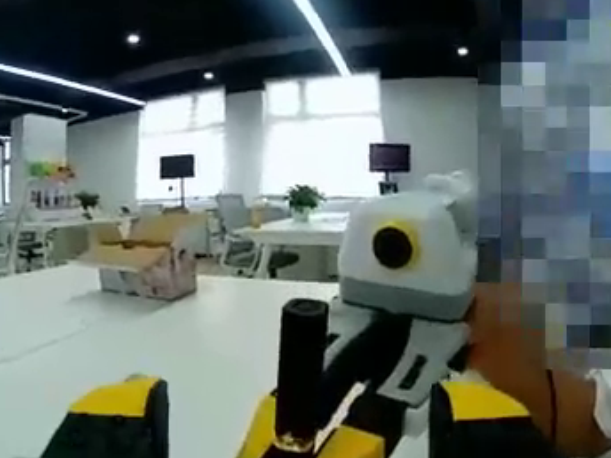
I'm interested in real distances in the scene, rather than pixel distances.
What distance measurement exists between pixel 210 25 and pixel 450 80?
10.055ft

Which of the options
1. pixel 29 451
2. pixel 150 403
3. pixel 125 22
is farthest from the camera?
pixel 125 22

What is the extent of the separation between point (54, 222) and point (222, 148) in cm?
254.8

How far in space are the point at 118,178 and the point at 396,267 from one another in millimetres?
6021

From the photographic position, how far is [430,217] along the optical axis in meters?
0.185

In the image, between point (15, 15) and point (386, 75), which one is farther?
point (386, 75)

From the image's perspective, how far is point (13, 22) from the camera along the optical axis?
2.456 meters

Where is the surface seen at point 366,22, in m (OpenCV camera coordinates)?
(0.677, -2.225, 3.578)

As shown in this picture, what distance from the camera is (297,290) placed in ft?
2.994

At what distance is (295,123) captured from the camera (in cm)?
482.4

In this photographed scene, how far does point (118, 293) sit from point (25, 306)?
245 mm

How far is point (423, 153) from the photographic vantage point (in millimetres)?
4434

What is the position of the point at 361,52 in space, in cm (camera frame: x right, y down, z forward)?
(71.7, -221.4, 431.7)

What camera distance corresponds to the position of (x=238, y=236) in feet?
8.261

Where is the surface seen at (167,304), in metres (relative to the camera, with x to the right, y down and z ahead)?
(-0.304, 0.171, 0.783)

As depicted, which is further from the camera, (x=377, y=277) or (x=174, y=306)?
(x=174, y=306)

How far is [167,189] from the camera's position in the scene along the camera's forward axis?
5290 mm

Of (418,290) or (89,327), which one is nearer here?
(418,290)

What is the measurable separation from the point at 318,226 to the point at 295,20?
2.388 meters

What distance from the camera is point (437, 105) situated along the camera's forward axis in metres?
4.404

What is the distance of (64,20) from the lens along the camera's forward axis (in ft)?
9.158

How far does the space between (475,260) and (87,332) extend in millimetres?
641

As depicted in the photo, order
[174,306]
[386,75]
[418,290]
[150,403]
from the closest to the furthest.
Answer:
[150,403] → [418,290] → [174,306] → [386,75]
